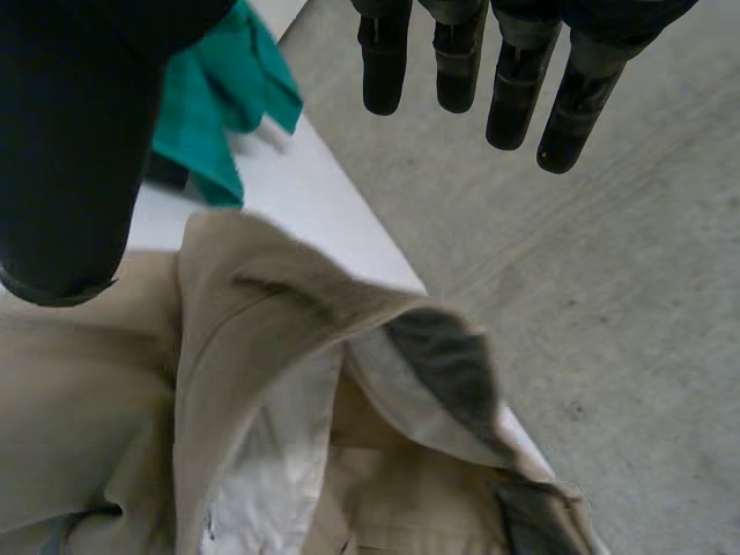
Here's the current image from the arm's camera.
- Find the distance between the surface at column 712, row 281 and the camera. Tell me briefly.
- 50.7 cm, roughly.
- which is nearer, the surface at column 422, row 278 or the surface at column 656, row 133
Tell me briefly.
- It looks like the surface at column 656, row 133 is nearer.
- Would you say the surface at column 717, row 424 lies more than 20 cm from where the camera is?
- yes
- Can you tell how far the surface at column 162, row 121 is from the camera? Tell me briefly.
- I'd say 34.8 cm.
